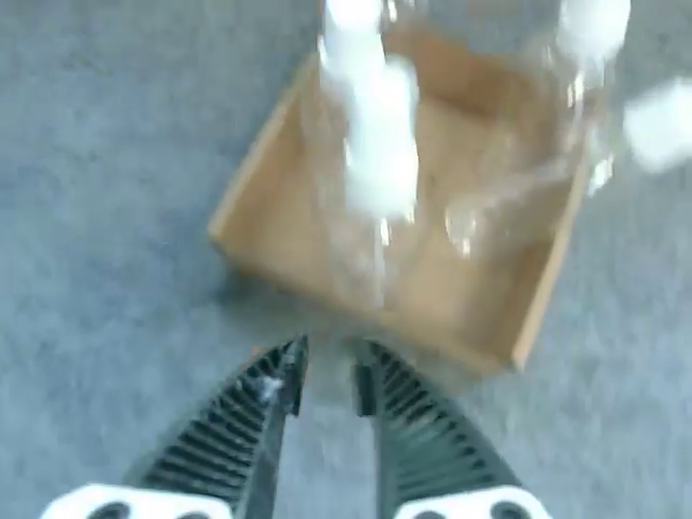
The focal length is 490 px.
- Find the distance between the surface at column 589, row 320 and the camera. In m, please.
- Roughly 0.248 m
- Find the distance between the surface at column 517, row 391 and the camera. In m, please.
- Roughly 0.237 m
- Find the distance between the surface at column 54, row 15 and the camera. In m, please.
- Roughly 0.323 m
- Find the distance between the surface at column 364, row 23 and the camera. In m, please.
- Roughly 0.149 m
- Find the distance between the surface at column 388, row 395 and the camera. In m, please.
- Roughly 0.104 m
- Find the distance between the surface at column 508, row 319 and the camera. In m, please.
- Roughly 0.231 m
